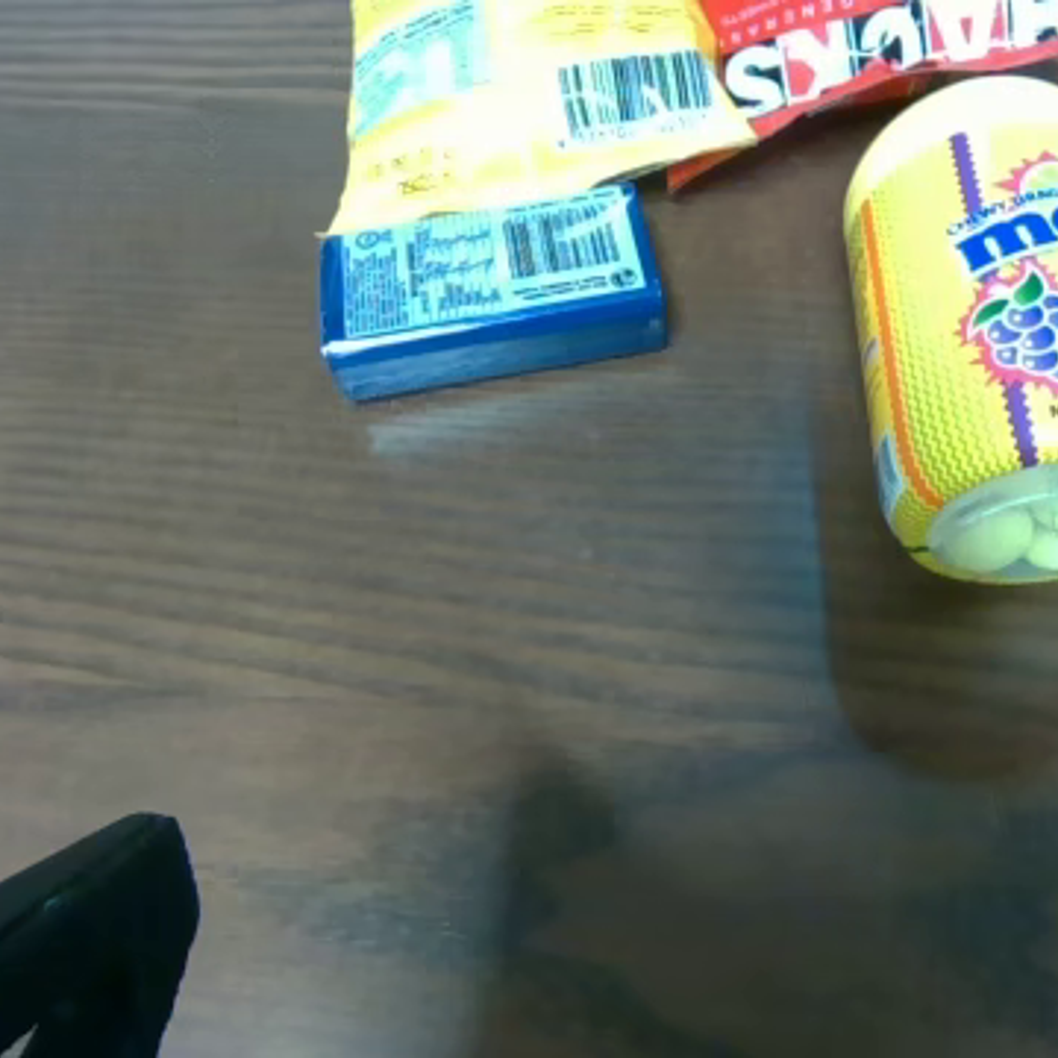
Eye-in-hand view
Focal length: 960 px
How much is the width of the blue Oreo pack, in m?
0.039 m
Compute the depth of the yellow packet in camera coordinates. Report lengths in m.
0.235 m
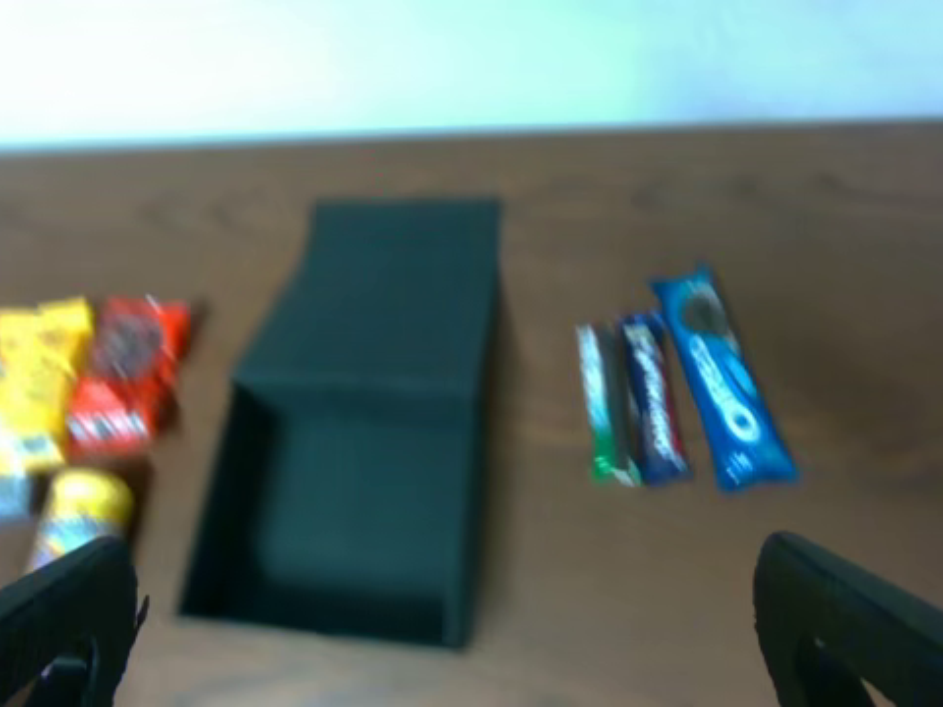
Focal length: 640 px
How much is the width of the red snack packet, in m?
0.083 m
Compute the depth of the red snack packet in camera coordinates. Report lengths in m.
0.575 m
